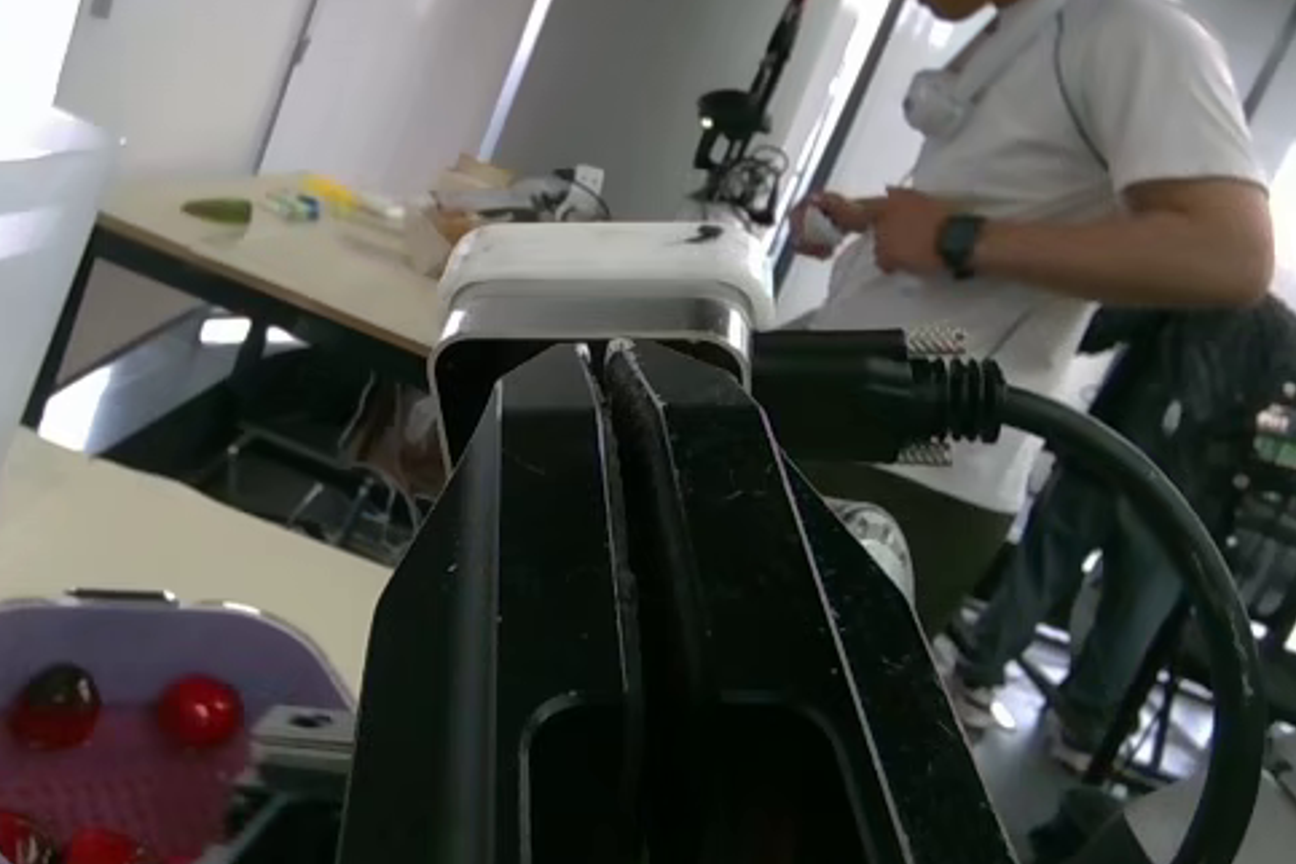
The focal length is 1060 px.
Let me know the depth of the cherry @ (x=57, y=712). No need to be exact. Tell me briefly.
The z-distance from the camera to the cherry @ (x=57, y=712) is 39 centimetres.

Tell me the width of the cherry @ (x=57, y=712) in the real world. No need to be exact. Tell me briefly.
The physical width of the cherry @ (x=57, y=712) comes out to 3 centimetres.

